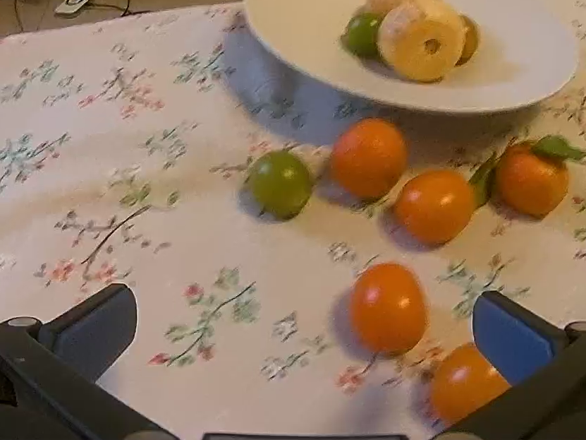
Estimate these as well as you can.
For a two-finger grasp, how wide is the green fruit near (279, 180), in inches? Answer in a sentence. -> A grasp on the green fruit near (279, 180) requires a jaw opening of about 1.2 inches.
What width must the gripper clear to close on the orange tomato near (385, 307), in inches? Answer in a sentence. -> The real width of the orange tomato near (385, 307) is roughly 1.1 inches.
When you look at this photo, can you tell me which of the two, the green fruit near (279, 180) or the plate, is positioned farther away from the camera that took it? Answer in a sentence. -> Between the green fruit near (279, 180) and the plate, the greater distance from the camera belongs to the plate.
